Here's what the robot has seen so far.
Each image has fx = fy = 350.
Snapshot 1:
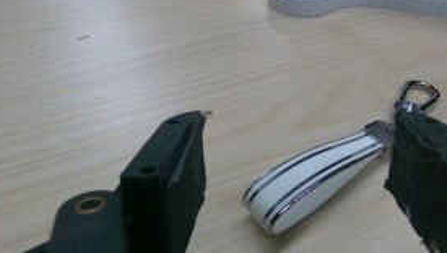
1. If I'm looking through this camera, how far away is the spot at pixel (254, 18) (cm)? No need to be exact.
29 cm
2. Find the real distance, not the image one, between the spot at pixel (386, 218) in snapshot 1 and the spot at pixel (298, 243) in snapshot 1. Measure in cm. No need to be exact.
4 cm
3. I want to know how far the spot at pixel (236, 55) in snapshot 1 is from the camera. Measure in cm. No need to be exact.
25 cm
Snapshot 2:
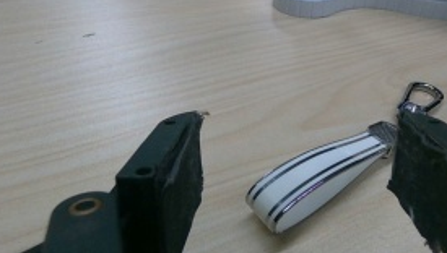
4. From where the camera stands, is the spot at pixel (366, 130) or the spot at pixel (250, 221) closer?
The spot at pixel (250, 221)
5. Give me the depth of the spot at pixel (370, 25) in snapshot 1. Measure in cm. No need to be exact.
28 cm
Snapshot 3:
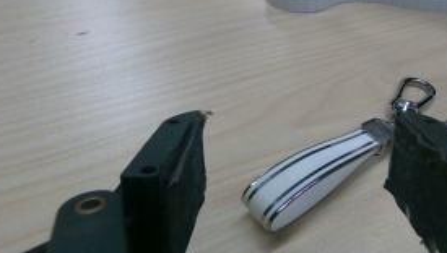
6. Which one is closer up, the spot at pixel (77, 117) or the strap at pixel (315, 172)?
The strap at pixel (315, 172)
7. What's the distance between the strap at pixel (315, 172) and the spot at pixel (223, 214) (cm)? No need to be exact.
4 cm
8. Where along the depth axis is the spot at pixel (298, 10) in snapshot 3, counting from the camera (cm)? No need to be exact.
29 cm
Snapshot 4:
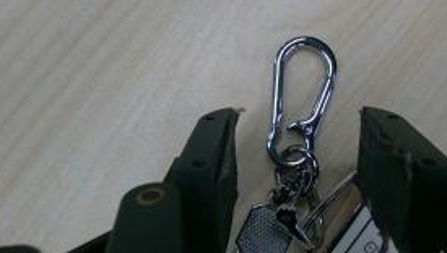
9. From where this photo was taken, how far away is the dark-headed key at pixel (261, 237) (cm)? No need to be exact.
12 cm
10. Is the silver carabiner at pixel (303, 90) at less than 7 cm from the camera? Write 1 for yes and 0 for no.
0
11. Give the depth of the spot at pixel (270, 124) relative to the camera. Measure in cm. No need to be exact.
13 cm
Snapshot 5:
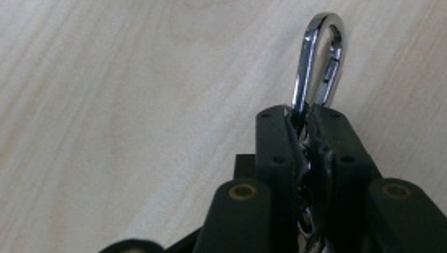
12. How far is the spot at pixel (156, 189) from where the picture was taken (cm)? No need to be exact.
13 cm
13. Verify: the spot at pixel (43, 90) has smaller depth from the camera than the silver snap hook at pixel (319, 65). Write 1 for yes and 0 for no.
0
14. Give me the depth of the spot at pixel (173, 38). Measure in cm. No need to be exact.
13 cm
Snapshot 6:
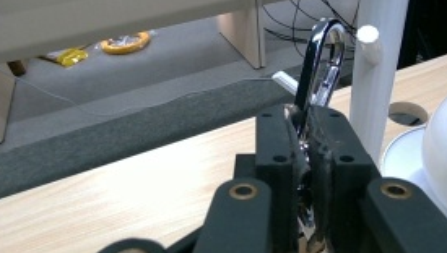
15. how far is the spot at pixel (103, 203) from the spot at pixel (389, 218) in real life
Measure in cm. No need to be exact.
34 cm
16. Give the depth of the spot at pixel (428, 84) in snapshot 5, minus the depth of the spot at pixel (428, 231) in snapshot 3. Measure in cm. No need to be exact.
3 cm
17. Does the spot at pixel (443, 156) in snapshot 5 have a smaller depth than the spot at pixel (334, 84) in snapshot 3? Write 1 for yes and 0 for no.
1
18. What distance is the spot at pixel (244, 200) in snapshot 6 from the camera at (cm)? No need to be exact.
7 cm
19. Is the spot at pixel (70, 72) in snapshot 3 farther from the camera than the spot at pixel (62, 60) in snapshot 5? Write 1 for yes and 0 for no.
1
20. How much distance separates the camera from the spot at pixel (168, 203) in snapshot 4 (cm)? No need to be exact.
7 cm
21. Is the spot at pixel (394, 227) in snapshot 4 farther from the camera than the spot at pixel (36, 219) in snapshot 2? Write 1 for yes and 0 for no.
0
